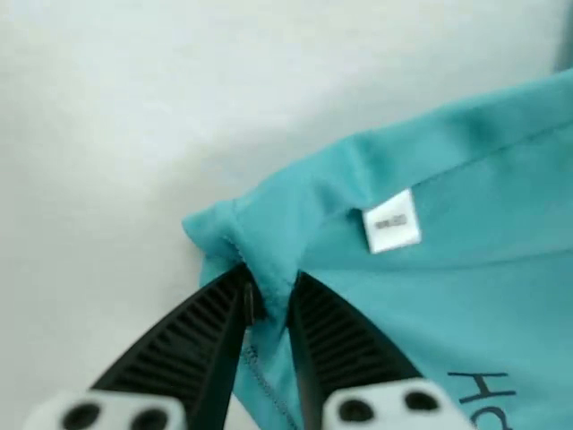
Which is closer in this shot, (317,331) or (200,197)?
(317,331)

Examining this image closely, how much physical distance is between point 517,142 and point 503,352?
0.077 meters

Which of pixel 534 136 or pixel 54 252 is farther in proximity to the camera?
pixel 54 252

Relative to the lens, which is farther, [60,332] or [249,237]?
[60,332]

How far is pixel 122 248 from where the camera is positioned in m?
0.162

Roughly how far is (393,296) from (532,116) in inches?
2.87

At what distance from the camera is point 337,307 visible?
10.7cm

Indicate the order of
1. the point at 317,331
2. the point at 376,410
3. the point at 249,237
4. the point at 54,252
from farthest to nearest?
the point at 54,252 → the point at 249,237 → the point at 317,331 → the point at 376,410

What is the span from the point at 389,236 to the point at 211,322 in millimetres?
67

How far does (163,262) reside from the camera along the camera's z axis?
16.3 cm

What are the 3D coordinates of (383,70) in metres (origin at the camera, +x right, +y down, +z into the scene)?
(0.032, -0.048, 0.134)

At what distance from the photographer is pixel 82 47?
138mm

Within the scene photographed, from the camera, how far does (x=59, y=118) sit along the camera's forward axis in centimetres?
14.7

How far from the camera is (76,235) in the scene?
16.1cm

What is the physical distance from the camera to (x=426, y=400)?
7.6 cm

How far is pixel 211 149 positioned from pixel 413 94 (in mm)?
72

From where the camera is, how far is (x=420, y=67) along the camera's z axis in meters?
0.133

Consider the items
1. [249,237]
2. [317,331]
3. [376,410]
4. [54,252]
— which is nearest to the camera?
[376,410]

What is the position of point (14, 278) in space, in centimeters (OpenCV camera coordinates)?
(-11.3, 2.6, 16.9)

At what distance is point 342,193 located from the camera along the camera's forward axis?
0.127 meters

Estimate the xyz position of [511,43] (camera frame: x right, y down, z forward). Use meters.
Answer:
(0.072, -0.055, 0.129)

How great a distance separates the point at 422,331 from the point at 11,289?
168 millimetres

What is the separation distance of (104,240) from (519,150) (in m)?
0.154
